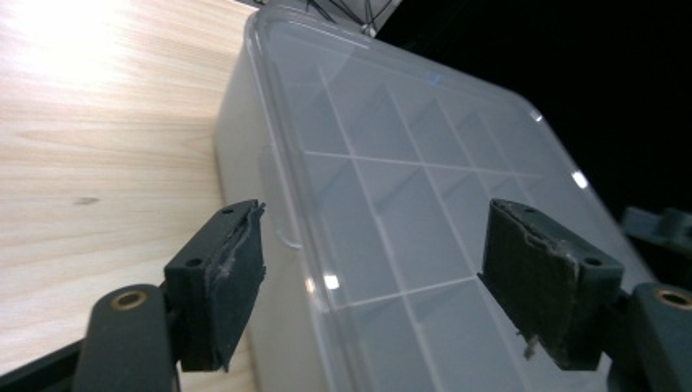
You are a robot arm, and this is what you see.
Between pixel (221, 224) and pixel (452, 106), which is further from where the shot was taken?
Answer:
pixel (452, 106)
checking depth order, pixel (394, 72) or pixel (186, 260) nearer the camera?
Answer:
pixel (186, 260)
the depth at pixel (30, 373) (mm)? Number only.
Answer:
56
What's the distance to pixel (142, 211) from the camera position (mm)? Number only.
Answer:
179
